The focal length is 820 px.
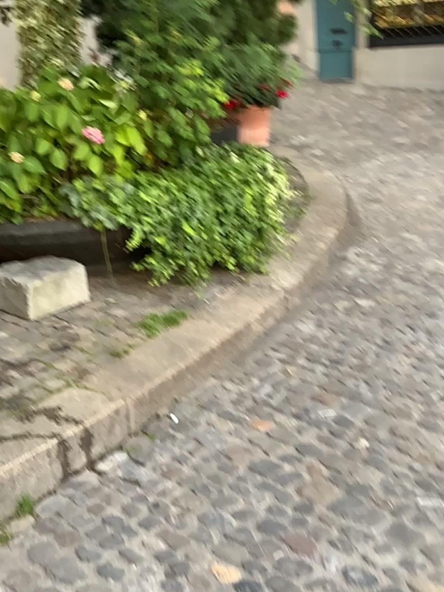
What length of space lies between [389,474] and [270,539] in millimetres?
550

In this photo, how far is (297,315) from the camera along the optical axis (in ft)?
14.3

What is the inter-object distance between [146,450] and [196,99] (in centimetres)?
196

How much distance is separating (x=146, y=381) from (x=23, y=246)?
5.34 ft

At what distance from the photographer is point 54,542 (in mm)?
2627

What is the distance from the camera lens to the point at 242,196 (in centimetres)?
458

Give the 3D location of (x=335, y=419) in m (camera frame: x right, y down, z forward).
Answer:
(0.45, 0.49, 3.26)

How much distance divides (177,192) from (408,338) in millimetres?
1396

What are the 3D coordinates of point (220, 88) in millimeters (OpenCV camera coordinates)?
(-11, -1136, 4506)

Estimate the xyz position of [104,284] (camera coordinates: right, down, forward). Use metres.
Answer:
(-0.64, -0.06, 4.50)

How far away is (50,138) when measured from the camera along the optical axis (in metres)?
4.22

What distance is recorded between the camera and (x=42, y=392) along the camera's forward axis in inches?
133

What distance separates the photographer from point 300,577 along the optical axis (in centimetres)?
234

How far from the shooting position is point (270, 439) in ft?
10.3

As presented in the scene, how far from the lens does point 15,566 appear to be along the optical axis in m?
2.51

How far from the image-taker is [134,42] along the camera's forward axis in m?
4.31
